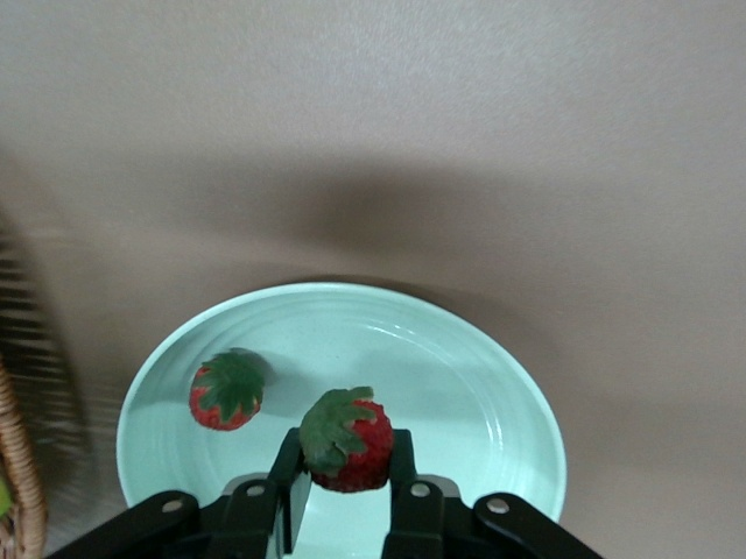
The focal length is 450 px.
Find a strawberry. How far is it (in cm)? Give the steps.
Position in the image: (345, 430)
Edge pixels: (341, 390), (353, 492)
Span in pixels = sqrt((353 - 341)^2 + (492 - 390)^2) = 103 px
True span: about 3.2 cm
Distance = focal length * true span / span in pixels = 450 * 3.2 / 103 = 14.0 cm
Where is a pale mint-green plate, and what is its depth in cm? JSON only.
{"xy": [474, 412], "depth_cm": 20.7}
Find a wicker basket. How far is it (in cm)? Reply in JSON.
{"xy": [25, 526], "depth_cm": 20.5}
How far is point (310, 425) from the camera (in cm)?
14.7
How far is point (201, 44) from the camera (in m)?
0.17
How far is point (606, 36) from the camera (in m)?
0.16
